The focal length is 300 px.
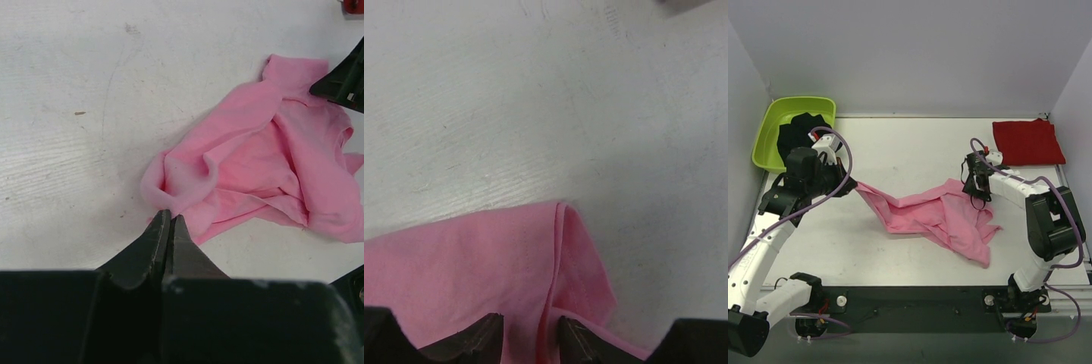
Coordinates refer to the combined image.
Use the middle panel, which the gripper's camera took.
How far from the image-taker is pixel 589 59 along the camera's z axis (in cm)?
15.7

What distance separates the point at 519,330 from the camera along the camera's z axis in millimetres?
129

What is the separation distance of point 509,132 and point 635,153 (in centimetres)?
6.7

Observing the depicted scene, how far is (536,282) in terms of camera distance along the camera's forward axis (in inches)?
5.11

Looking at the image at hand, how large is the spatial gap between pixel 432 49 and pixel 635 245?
15.1 centimetres

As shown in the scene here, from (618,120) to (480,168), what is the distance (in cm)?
7.6

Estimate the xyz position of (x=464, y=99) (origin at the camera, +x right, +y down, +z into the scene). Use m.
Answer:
(-0.044, -0.045, 0.159)

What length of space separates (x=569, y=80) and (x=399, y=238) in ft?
0.39

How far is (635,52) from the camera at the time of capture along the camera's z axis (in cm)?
15.6

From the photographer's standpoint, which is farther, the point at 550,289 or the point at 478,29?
the point at 478,29

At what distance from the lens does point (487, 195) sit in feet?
0.52

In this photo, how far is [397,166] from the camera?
16.0 cm

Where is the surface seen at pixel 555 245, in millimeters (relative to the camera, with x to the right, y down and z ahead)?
(4, 28, 132)

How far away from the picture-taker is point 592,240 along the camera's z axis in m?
0.15

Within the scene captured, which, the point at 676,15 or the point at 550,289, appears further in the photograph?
the point at 676,15

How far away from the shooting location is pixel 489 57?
159mm

